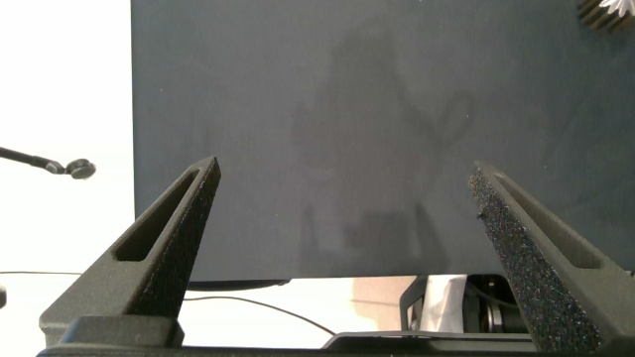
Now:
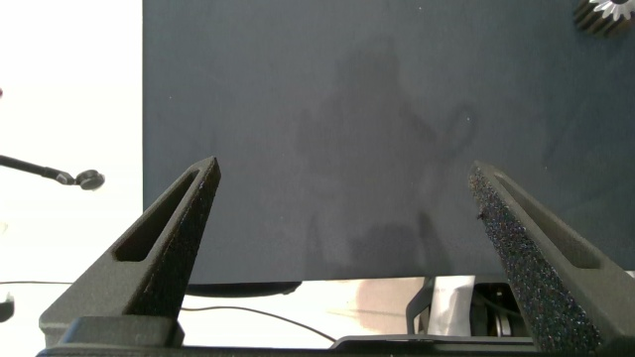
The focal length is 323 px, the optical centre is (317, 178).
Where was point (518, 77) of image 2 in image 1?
[519, 73]
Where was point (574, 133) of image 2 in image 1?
[575, 131]
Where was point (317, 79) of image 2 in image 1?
[314, 73]
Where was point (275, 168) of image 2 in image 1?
[270, 164]
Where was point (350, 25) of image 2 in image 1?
[348, 16]
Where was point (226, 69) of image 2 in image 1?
[220, 61]
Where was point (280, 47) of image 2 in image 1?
[275, 38]
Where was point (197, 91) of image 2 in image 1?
[190, 84]
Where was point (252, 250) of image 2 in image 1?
[247, 247]
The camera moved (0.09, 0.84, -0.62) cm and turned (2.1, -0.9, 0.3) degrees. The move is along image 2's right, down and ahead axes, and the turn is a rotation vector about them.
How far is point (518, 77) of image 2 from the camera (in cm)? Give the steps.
Match in image 1: (519, 73)
Lens distortion: small
With the camera's turn undone = (519, 73) rotated by (-2.1, 0.9, -0.3) degrees = (523, 84)
Disparity in y = 84 - 77 = 7 px, too small to triangulate
Depth ~ 29.6 cm
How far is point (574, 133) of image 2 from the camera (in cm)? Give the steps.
Match in image 1: (575, 131)
Lens distortion: small
With the camera's turn undone = (575, 131) rotated by (-2.1, 0.9, -0.3) degrees = (582, 141)
Disparity in x = 582 - 574 = 8 px, too small to triangulate
Depth ~ 28.3 cm
